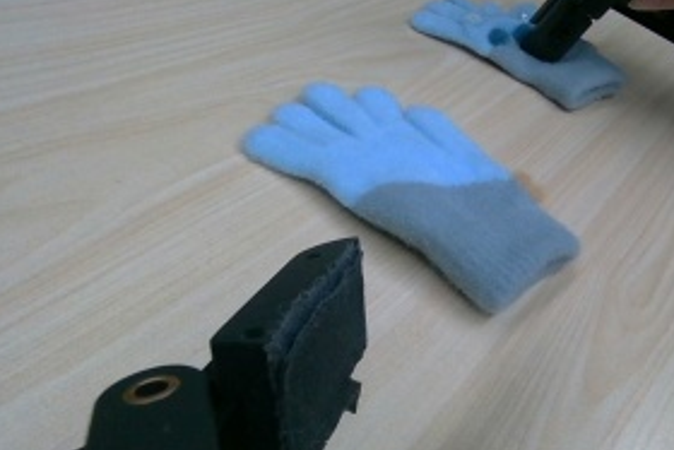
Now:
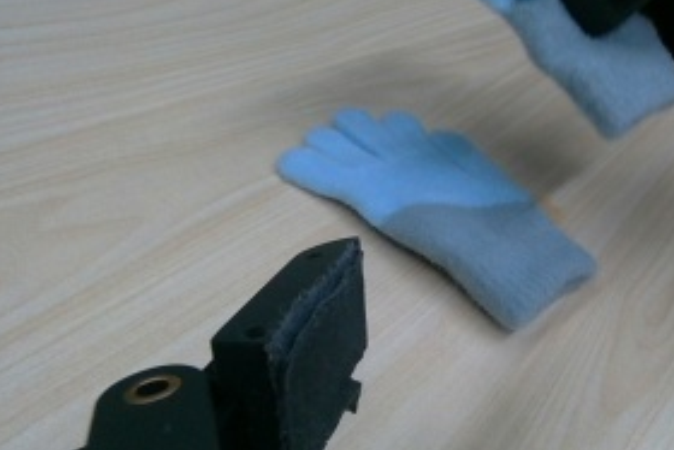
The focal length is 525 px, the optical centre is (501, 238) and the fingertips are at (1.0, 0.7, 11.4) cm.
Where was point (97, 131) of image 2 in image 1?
[44, 108]
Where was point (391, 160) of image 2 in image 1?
[364, 137]
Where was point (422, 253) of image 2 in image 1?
[396, 235]
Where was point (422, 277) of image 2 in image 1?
[397, 260]
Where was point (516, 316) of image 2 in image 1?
[496, 299]
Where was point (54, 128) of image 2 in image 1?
out of view
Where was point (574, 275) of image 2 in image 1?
[556, 255]
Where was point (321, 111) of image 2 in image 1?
[290, 86]
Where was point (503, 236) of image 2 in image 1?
[483, 216]
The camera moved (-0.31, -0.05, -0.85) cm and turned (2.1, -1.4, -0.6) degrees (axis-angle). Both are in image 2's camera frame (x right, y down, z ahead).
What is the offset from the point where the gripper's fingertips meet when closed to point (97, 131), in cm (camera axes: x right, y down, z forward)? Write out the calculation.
Same point in image 1: (44, 108)
Lens distortion: small
Without the rotation = (44, 108) rotated by (-2.1, 1.4, 0.6) degrees = (71, 126)
Shift in x = 71 - 97 = -26 px
Pixels from centre = 71 - 501 = -430 px
Depth = (focal length * move right - pixels from centre * move ahead) / shift = (525 * (-0.31) - (-430) * (-0.85)) / (-26) = (-162.75 - 365.5) / (-26) = -528.25 / (-26) = 20.3 cm
Right of the camera ~ -15.8 cm
Down from the camera ~ -4.2 cm
Offset = (right, down, depth) - fingertips = (-15.8, -4.2, 20.3) - (1.0, 0.7, 11.4) = (-16.8, -4.9, 8.9) cm
Between the fingers? no
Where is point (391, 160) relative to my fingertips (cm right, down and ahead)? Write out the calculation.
Same point in image 1: (364, 137)
Lens distortion: small
Without the rotation = (364, 137) rotated by (-2.1, 1.4, 0.6) degrees = (379, 156)
Shift in x = 379 - 391 = -12 px
Pixels from centre = 379 - 501 = -122 px
Depth = (focal length * move right - pixels from centre * move ahead) / shift = (525 * (-0.31) - (-122) * (-0.85)) / (-12) = (-162.75 - 103.7) / (-12) = -266.45 / (-12) = 22.2 cm
Right of the camera = (x - centre x) * depth / focal length = (391 - 501) * 22.2 / 525 = -4.7 cm
Down from the camera = (y - centre y) * depth / focal length = (160 - 238) * 22.2 / 525 = -3.3 cm
Offset = (right, down, depth) - fingertips = (-4.7, -3.3, 22.2) - (1.0, 0.7, 11.4) = (-5.7, -4.0, 10.8) cm
Between the fingers? no
